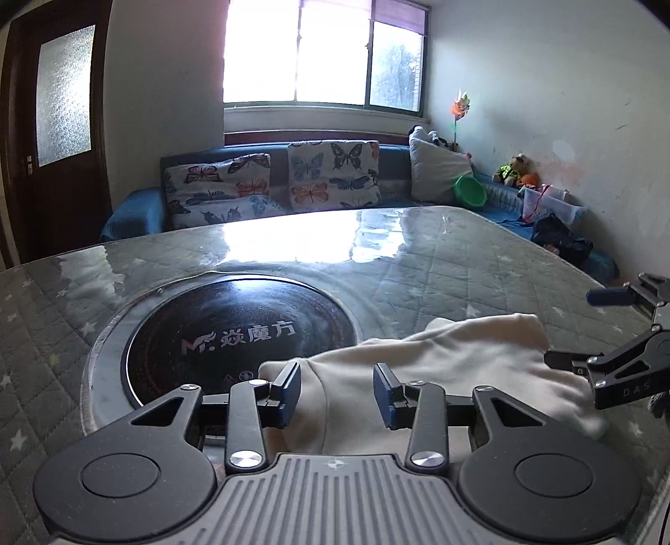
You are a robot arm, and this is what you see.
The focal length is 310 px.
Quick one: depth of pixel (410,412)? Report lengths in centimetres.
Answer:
approx. 10.3 cm
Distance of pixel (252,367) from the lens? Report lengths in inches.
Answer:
approx. 10.2 in
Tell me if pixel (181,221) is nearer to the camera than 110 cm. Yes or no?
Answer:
no
